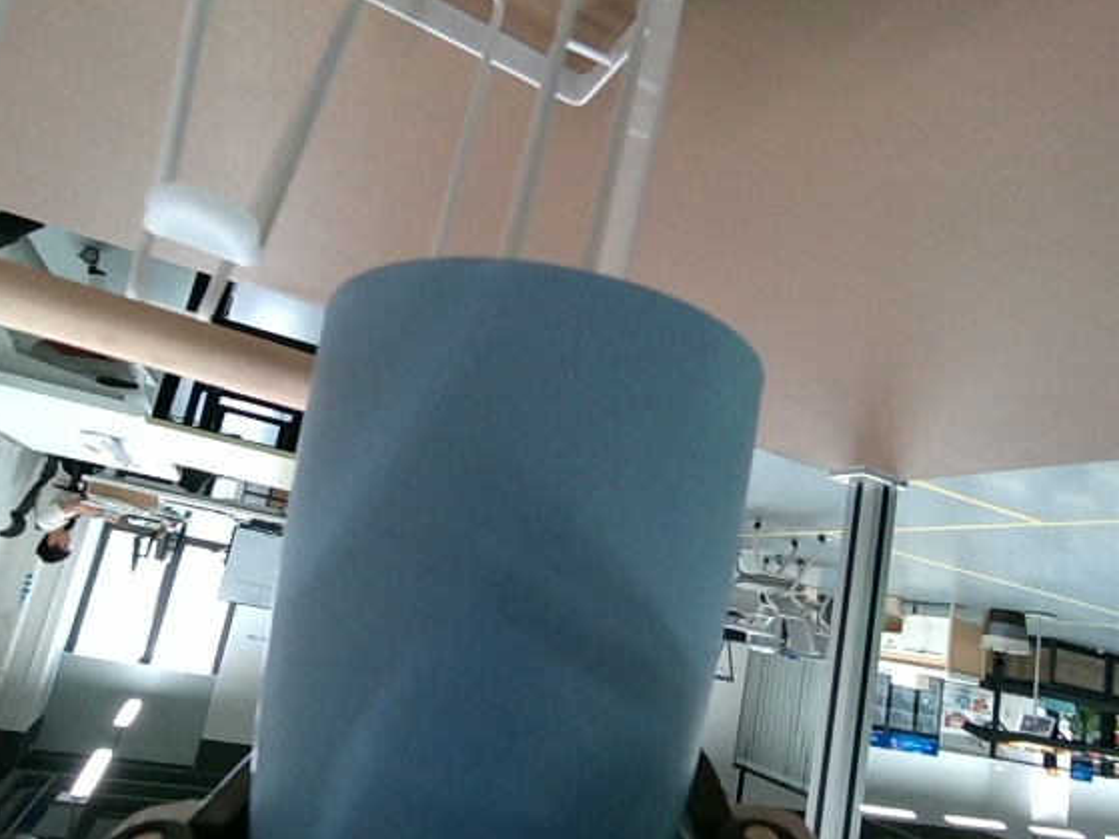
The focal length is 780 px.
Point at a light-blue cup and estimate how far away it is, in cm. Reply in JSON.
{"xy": [511, 603], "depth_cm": 9.7}
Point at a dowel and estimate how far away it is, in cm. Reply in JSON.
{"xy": [49, 295], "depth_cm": 16.2}
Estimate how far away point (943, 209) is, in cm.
35.0
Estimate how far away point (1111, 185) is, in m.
0.311
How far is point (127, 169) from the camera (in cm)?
46.2
